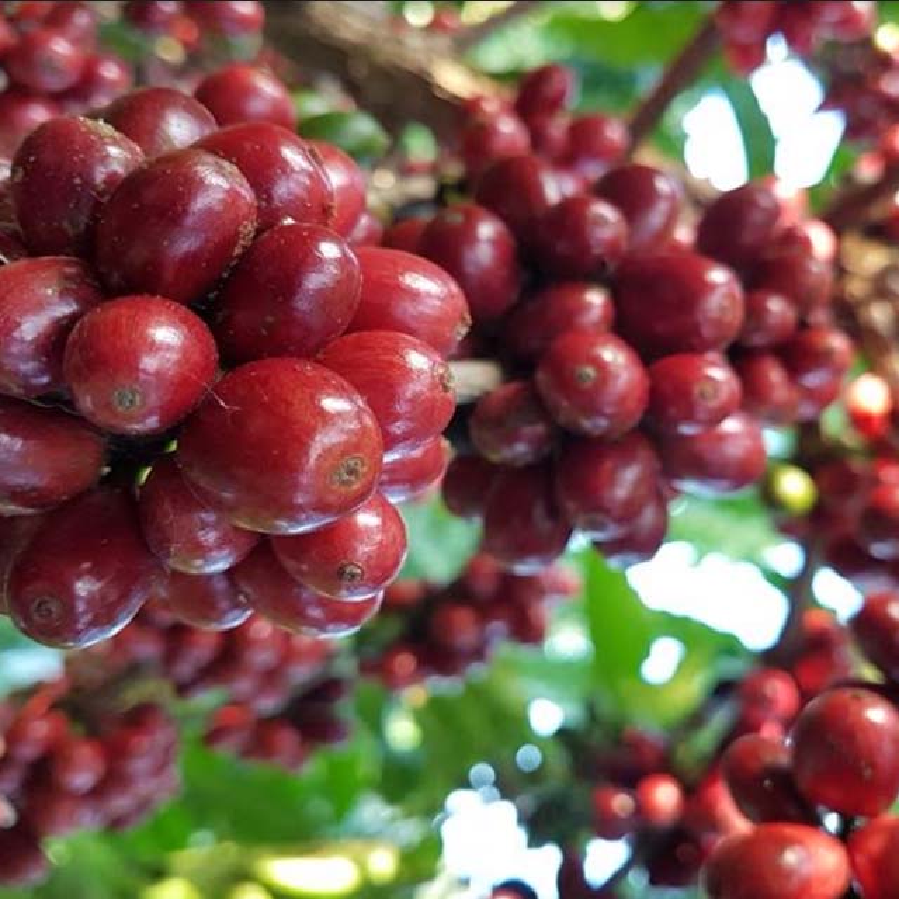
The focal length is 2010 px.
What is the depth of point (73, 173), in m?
0.234
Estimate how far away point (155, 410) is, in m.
0.223
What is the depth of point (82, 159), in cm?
23.5
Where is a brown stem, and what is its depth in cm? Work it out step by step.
Pixel: (673, 82)
Endpoints: (628, 148), (715, 25)
Apparent size = sqrt((715 - 628)**2 + (148 - 25)**2) = 151 px
True size ~ 2.8 cm
Depth = focal length * true size / apparent size = 2010 * 2.8 / 151 = 37.3 cm
